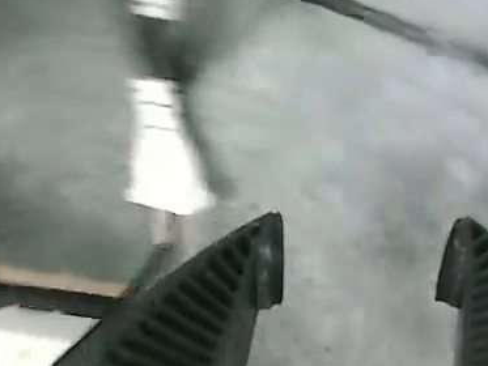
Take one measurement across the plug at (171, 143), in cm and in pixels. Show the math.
True size ≈ 4.5 cm
Endpoints: (168, 211), (174, 82)
Size in the image = √((174 - 168)² + (211 - 82)²) = 129 px
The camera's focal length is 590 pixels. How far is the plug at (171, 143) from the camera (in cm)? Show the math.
Distance = focal length · true size / size in the image = 590 · 4.5 / 129 = 20.6 cm
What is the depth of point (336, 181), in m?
0.203
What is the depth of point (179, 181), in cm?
19.8
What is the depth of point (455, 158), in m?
0.204
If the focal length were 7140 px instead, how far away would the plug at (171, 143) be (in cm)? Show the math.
Distance = focal length · true size / size in the image = 7140 · 4.5 / 129 = 249.1 cm
